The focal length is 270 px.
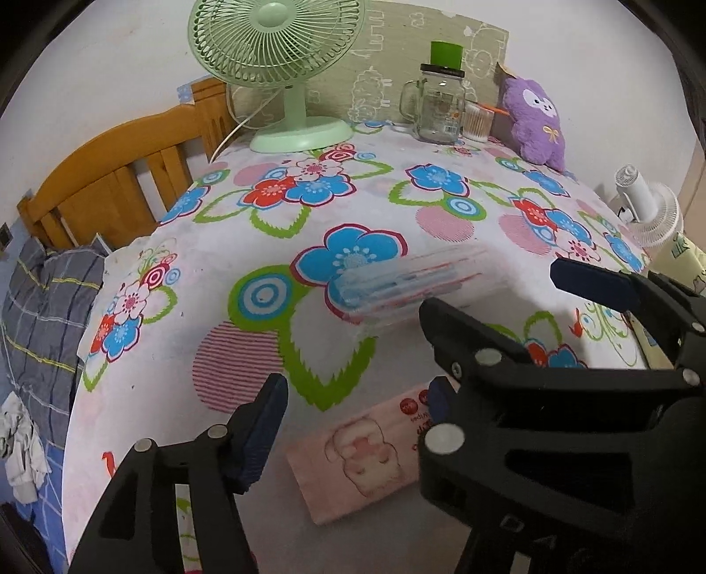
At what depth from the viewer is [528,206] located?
0.258 metres

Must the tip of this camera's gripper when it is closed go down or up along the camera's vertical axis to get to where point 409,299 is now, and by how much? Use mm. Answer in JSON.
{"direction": "up", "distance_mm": 40}

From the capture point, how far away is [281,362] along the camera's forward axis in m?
0.141

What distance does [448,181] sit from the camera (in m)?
0.279

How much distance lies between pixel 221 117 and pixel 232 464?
566 mm

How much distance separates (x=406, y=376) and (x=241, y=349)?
93 millimetres

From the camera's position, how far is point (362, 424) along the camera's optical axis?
0.120 meters

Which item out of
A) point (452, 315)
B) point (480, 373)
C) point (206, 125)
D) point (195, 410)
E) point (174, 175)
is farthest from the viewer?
point (174, 175)

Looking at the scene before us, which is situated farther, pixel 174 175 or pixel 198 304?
pixel 174 175

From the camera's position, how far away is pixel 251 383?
0.133 metres

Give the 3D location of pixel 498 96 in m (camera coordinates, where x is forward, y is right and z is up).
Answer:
(0.390, 0.309, 0.459)

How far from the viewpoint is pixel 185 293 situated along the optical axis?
17.1 cm

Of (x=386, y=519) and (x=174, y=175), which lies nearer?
(x=386, y=519)

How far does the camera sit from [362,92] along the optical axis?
40.8 centimetres

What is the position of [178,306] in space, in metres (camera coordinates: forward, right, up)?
(0.163, -0.126, 0.001)

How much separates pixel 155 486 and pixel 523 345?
0.633 ft

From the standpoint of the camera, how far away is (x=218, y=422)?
11.8 cm

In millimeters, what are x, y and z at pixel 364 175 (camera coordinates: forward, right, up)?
(279, 10, 148)

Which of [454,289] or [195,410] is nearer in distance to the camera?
[195,410]

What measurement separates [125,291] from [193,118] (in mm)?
425

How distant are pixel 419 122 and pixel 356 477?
46.6 centimetres

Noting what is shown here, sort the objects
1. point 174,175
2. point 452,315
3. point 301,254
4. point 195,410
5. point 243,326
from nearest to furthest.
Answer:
point 452,315, point 195,410, point 243,326, point 301,254, point 174,175

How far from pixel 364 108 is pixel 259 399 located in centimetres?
55.7

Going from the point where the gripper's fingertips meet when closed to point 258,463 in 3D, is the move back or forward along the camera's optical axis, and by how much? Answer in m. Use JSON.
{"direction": "back", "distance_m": 0.058}

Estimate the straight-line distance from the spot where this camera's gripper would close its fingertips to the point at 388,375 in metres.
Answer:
0.018

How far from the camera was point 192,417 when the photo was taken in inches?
4.63

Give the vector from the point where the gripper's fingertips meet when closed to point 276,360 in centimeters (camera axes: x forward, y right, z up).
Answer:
(1.1, -4.3, 0.7)
